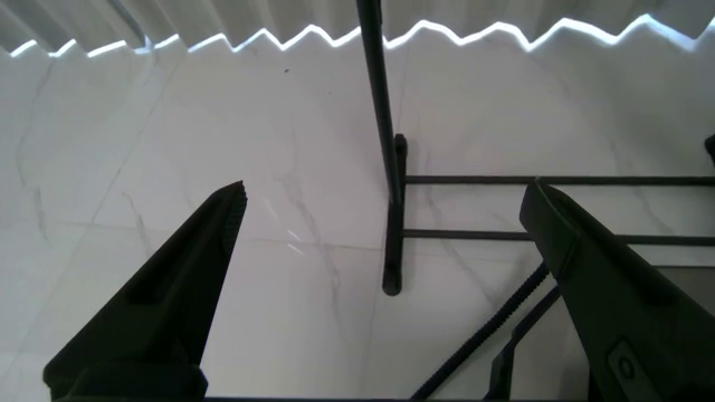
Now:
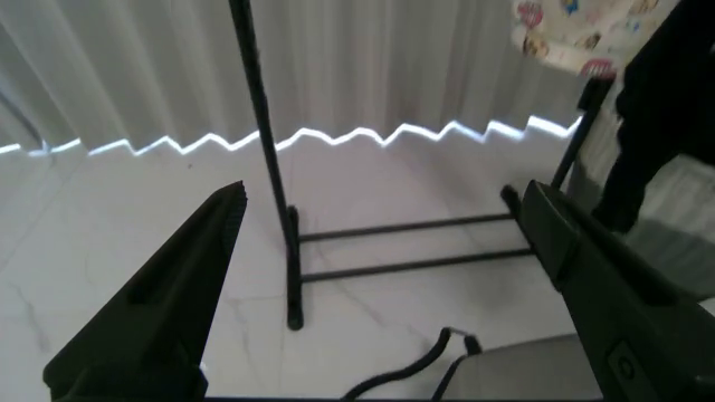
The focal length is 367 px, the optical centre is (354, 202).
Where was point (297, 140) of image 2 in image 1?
[415, 35]
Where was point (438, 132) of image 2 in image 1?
[618, 32]
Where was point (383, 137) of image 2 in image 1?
[532, 37]
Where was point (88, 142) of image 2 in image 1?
[186, 38]
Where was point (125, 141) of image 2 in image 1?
[222, 35]
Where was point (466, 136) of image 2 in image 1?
[664, 40]
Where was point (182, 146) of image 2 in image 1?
[281, 41]
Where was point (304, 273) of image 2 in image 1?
[407, 227]
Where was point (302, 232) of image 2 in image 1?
[409, 172]
